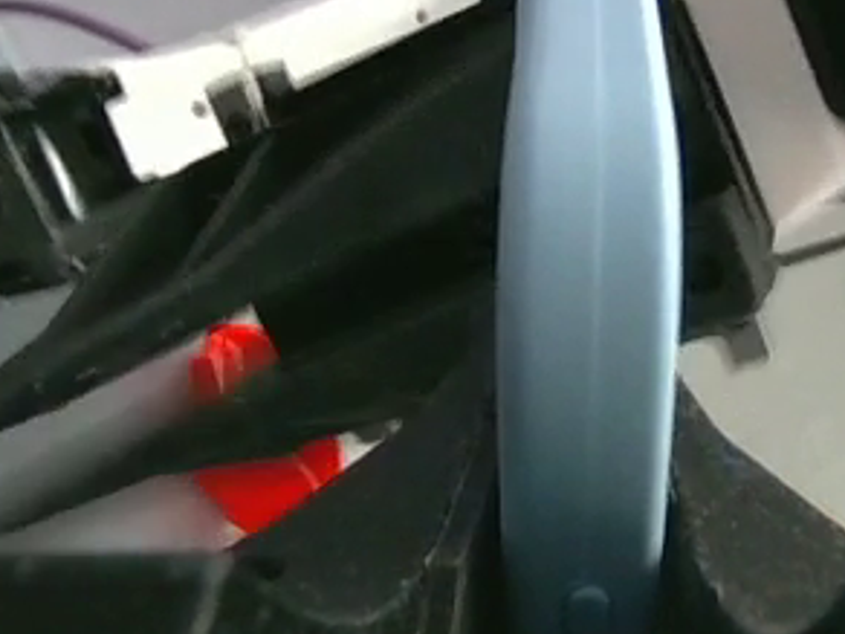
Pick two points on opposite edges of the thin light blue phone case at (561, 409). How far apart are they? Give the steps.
Real size: about 1.3 cm
Endpoints: (499, 409), (672, 409)
Size in pixels = 672 - 499 = 173 px
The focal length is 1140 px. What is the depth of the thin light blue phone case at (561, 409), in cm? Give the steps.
Depth = focal length * real size / size in pixels = 1140 * 1.3 / 173 = 8.6 cm
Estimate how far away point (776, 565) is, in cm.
7.5
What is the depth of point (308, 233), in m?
0.171
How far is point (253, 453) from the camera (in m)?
0.167
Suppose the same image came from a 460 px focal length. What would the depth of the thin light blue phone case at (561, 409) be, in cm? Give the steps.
Depth = focal length * real size / size in pixels = 460 * 1.3 / 173 = 3.5 cm
